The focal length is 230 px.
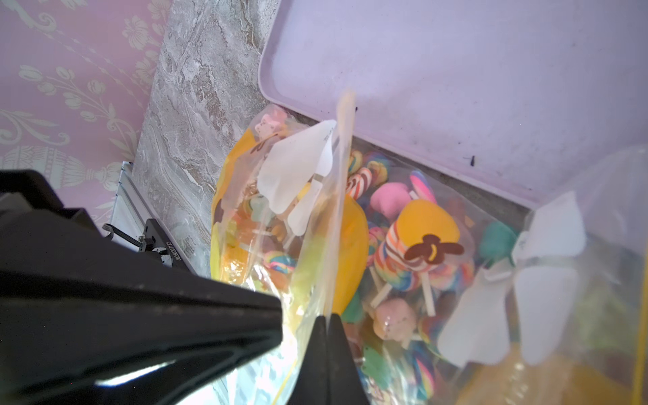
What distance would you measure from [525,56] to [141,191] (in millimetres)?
554

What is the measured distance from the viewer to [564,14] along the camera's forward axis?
11.4 centimetres

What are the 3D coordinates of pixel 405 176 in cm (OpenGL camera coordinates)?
(4.8, 1.2, -13.5)

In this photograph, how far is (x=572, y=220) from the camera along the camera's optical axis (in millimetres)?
72

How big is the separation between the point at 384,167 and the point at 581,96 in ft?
0.317

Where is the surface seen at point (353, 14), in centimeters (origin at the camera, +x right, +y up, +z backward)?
(2.4, 13.9, -18.4)

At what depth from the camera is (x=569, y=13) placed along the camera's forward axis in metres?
0.113

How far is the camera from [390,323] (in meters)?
0.121

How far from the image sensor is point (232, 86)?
281 millimetres

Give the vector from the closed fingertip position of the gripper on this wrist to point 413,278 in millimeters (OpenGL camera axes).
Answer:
(43, 14, -15)

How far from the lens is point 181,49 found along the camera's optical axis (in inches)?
14.58

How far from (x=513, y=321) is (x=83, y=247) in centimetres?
12.7

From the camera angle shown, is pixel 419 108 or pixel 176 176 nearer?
pixel 419 108

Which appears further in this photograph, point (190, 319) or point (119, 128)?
point (119, 128)

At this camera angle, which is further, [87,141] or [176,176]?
[87,141]

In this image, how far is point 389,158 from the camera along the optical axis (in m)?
0.152

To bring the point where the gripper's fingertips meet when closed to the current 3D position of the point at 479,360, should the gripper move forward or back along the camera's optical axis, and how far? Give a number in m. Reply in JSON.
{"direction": "back", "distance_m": 0.025}

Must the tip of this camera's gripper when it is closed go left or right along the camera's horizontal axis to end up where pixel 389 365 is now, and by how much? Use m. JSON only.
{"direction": "right", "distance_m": 0.035}

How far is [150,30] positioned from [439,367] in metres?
0.649

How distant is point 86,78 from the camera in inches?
16.23

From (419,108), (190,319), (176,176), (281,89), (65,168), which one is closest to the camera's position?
(190,319)

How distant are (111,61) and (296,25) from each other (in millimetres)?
435

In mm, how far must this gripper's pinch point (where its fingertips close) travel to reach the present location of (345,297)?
18

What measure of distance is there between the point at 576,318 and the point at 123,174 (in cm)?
67.5

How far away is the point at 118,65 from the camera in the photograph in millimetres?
436

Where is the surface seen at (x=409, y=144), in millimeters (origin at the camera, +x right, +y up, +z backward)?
(58, 34, -153)

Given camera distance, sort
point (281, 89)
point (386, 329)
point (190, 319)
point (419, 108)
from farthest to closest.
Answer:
point (281, 89)
point (419, 108)
point (386, 329)
point (190, 319)
